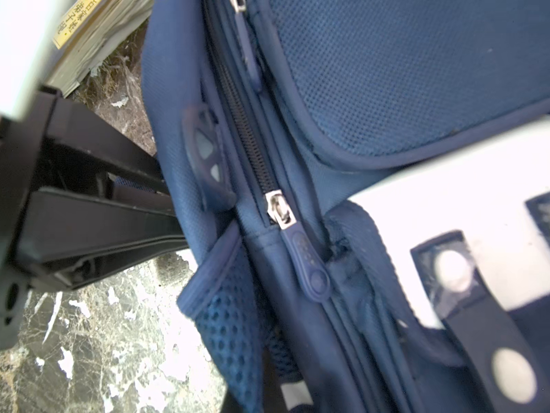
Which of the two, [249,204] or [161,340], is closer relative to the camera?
[249,204]

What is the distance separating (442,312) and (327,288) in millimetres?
38

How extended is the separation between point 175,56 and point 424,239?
0.372ft

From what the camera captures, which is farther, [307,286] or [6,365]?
[6,365]

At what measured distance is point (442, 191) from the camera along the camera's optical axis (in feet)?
0.320

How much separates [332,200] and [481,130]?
0.201 ft

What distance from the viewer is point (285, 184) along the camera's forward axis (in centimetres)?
9.9

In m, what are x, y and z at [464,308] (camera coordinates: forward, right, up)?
(0.086, 0.064, -0.033)

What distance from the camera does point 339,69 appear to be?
0.315 ft

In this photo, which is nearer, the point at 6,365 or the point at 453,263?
the point at 453,263

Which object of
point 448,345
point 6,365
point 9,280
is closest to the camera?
point 9,280

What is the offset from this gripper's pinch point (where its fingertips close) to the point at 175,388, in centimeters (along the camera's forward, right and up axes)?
(6.0, -5.8, -6.8)

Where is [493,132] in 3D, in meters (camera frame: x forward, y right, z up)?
(0.101, 0.085, 0.027)

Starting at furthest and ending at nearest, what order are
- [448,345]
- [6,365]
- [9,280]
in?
[6,365]
[448,345]
[9,280]

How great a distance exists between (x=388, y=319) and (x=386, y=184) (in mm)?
47

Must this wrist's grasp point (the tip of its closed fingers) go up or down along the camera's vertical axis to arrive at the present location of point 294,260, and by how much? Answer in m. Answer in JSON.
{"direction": "up", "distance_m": 0.031}

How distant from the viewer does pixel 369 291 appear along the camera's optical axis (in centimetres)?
9.0

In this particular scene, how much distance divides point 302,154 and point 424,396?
0.093 meters

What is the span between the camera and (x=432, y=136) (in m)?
0.097

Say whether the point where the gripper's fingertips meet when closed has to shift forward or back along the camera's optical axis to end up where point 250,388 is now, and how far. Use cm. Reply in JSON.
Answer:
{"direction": "back", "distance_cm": 3.0}

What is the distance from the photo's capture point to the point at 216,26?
10.3cm

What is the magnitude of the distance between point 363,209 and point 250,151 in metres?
0.050

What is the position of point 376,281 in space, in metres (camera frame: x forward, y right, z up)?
(0.085, 0.035, -0.025)

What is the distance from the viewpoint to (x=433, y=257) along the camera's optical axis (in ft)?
0.292

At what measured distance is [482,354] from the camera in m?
0.082

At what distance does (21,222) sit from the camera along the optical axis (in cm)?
6.1

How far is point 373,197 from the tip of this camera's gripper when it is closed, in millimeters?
73
